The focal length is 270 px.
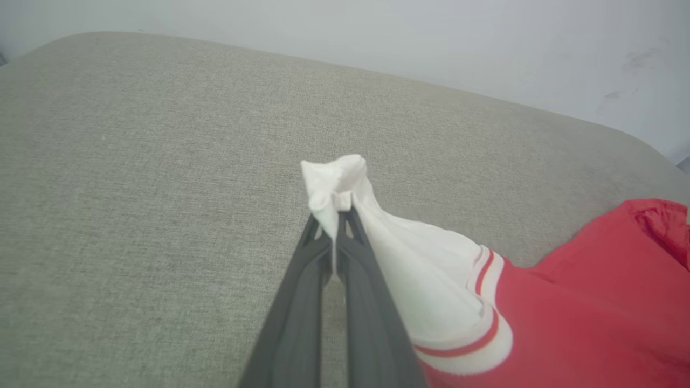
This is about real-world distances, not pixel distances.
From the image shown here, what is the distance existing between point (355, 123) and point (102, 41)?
0.35m

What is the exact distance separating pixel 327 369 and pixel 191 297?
87 mm

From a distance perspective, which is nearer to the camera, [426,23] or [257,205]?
[257,205]

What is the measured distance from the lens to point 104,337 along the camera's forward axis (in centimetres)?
12.9

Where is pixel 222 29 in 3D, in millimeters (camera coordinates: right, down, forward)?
(-239, -312, 518)

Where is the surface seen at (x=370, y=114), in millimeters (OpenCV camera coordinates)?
(33, -82, 305)

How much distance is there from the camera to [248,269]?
0.16 metres

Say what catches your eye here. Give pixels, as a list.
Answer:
- white short sleeve [415,258]

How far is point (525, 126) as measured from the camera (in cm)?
37.8

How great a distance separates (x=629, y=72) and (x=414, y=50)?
546 mm

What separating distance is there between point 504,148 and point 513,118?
0.12 meters

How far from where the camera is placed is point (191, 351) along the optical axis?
5.30 inches

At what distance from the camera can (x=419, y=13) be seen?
19.94 inches

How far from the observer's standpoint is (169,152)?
8.23 inches

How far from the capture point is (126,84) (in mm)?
261

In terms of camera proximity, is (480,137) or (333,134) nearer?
(333,134)

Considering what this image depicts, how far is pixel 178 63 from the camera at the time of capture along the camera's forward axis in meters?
0.31

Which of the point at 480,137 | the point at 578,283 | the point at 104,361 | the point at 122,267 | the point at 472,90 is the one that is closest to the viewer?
the point at 104,361
